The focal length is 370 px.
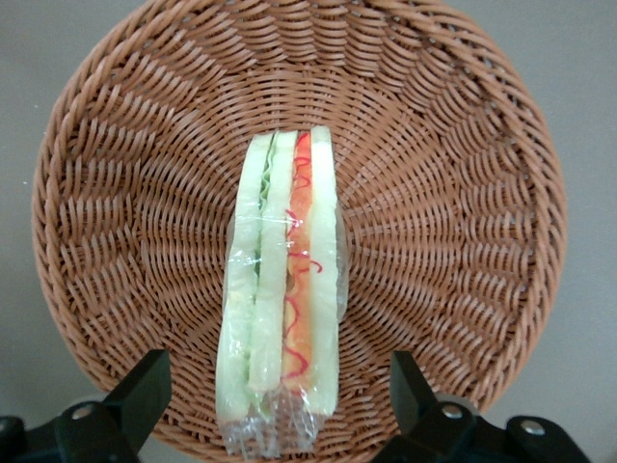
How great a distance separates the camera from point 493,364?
8.43 inches

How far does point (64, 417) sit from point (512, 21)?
0.292 meters

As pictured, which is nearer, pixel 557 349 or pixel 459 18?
pixel 459 18

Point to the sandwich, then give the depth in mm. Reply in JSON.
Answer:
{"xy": [280, 289], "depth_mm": 160}

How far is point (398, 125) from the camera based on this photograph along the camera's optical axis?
0.229 meters

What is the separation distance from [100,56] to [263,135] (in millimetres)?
90

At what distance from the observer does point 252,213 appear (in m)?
0.179

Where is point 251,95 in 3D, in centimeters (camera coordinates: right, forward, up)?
(-3.7, 22.9, 8.6)

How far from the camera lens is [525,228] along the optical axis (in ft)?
0.661

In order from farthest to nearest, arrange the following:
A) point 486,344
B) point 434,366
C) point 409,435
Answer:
1. point 434,366
2. point 486,344
3. point 409,435

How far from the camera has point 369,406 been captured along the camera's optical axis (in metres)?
0.252

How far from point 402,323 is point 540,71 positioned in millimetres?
183

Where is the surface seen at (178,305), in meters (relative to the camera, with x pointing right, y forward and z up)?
(-0.092, 0.260, -0.048)

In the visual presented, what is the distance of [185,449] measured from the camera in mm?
235

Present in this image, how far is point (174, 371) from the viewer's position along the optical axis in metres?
0.253

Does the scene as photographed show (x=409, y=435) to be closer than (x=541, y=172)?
Yes

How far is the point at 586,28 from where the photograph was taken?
0.227 metres

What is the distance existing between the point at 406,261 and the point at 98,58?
20.8 centimetres
